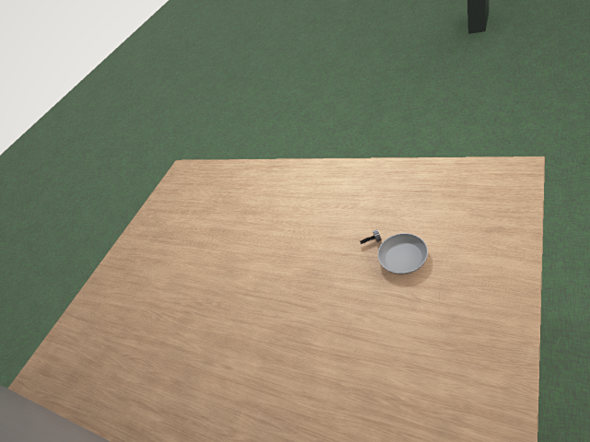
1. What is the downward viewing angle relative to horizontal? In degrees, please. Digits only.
44
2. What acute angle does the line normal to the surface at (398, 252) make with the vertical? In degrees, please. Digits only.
0
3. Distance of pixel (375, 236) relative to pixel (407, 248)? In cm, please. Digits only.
7.7
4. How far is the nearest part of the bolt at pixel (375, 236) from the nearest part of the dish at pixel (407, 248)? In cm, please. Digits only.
1.4
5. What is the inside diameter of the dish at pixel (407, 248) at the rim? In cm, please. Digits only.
10.4
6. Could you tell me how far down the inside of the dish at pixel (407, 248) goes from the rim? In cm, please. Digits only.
1.9
